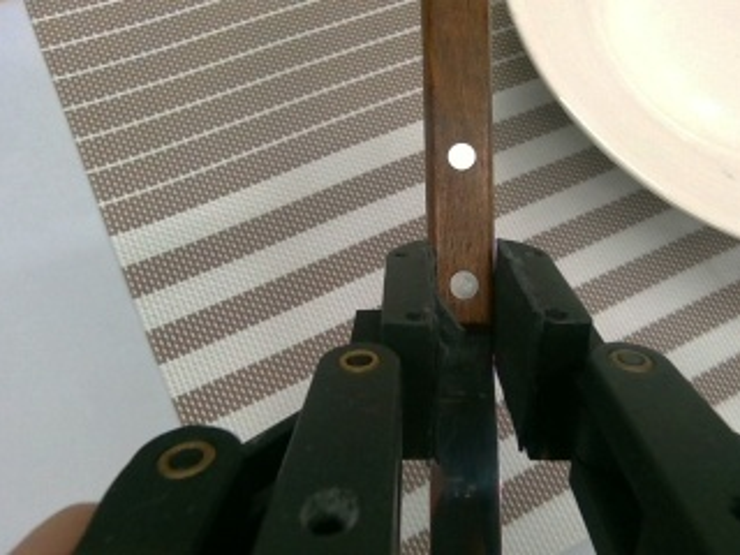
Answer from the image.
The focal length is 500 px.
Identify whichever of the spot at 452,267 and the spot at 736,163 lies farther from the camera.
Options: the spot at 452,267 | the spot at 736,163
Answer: the spot at 736,163
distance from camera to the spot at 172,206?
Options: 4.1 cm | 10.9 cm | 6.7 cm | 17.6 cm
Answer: 17.6 cm
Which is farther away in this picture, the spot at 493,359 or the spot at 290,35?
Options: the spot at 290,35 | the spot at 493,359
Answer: the spot at 290,35
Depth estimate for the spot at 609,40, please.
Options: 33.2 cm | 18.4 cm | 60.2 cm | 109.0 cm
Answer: 18.4 cm
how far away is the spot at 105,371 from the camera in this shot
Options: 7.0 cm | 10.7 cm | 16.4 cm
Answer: 16.4 cm
